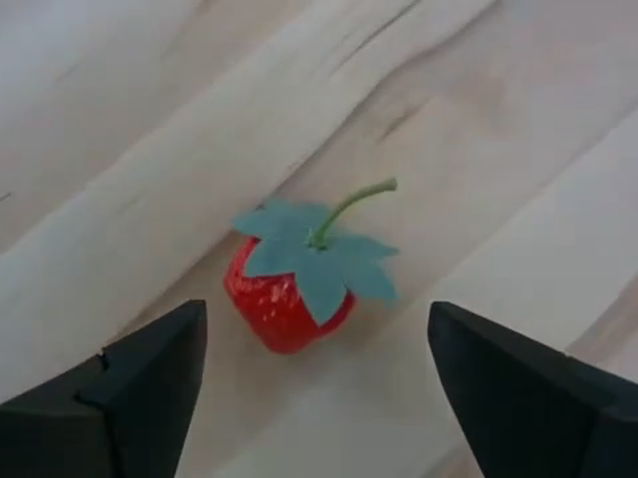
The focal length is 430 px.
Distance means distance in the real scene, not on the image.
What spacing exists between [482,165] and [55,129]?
0.415 ft

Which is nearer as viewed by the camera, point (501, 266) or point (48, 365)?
point (48, 365)

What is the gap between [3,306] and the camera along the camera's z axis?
113 millimetres

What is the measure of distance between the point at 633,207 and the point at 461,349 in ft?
0.313

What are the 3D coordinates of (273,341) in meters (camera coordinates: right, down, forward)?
(-0.012, 0.027, 0.113)

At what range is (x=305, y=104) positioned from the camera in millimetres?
127

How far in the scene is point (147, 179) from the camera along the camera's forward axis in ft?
0.392

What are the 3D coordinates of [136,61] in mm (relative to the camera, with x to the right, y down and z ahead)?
(-52, -50, 119)

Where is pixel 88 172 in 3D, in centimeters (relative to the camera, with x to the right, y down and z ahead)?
(-6.5, -1.9, 11.7)

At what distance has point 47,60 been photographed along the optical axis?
0.374 feet

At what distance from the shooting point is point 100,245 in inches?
4.63

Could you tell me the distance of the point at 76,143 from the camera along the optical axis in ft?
0.380

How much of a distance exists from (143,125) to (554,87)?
0.126 metres

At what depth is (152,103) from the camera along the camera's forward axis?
119mm

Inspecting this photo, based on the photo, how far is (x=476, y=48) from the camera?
0.137 metres

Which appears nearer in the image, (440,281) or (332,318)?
(332,318)

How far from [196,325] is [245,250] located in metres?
0.029

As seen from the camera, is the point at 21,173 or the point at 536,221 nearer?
the point at 21,173

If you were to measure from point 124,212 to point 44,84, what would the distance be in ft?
0.138

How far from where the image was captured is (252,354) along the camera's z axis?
126 millimetres

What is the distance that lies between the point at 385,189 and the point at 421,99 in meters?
0.030
